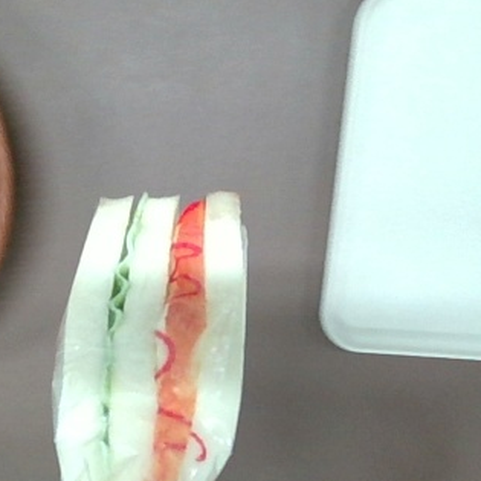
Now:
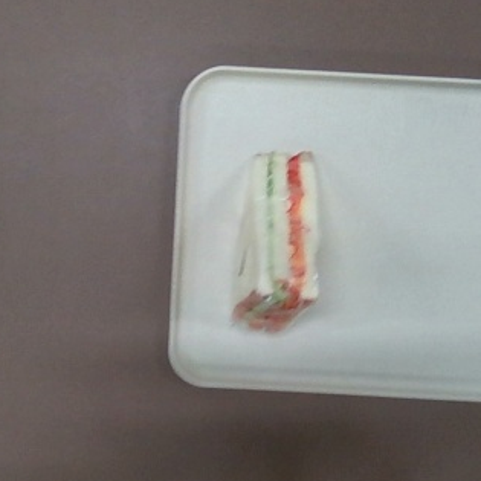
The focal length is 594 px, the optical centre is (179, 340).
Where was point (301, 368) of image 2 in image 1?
[466, 333]
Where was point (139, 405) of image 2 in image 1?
[280, 371]
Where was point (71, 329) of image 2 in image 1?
hidden
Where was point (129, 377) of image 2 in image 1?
[270, 341]
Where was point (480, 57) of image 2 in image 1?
out of view
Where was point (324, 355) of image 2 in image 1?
out of view
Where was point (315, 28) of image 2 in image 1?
out of view
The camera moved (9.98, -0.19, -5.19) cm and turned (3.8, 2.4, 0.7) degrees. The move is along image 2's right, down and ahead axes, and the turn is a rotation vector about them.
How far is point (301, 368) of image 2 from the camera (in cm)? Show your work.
In image 1: (466, 333)
Lens distortion: small
Corrected for the turn = (466, 333) rotated by (-3.8, -2.4, -0.7) degrees = (436, 369)
Parallax in x = 436 - 301 = 135 px
Pixels from centre = 436 - 179 = 257 px
Depth = (focal length * move right - pixels from centre * move ahead) / parallax = (594 * 9.98 - 257 * (-5.19)) / 135 = (5928.12 - (-1333.83)) / 135 = 7261.95 / 135 = 53.8 cm
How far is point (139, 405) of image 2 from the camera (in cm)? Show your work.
In image 1: (280, 371)
Lens distortion: small
Corrected for the turn = (280, 371) rotated by (-3.8, -2.4, -0.7) degrees = (256, 409)
Parallax in x = 256 - 139 = 117 px
Pixels from centre = 256 - 179 = 77 px
Depth = (focal length * move right - pixels from centre * move ahead) / parallax = (594 * 9.98 - 77 * (-5.19)) / 117 = (5928.12 - (-399.63)) / 117 = 6327.75 / 117 = 54.1 cm
